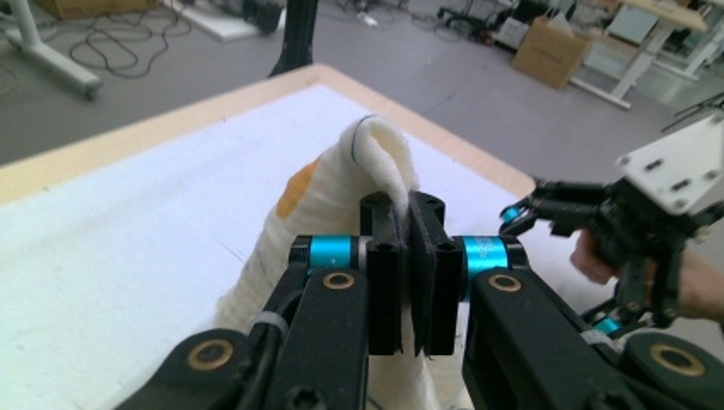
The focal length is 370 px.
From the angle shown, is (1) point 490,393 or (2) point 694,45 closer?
(1) point 490,393

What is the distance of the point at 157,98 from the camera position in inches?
60.63

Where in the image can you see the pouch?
(342,192)

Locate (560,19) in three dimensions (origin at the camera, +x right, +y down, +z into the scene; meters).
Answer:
(1.515, -1.413, 2.804)

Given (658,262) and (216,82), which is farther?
(216,82)

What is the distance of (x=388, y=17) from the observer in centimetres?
309.8

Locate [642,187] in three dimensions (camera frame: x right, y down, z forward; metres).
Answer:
(0.209, -0.013, 0.274)

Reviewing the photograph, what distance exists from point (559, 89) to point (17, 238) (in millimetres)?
3308

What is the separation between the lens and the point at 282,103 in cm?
54.0

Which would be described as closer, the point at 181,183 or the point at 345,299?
the point at 345,299

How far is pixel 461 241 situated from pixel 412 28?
3338mm

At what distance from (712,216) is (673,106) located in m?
3.745

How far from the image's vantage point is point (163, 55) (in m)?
1.794

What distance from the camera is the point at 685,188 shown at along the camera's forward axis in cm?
25.5

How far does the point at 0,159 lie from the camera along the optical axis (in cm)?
112.8

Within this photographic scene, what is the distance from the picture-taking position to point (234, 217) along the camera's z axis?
14.44 inches

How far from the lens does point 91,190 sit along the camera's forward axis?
13.71 inches
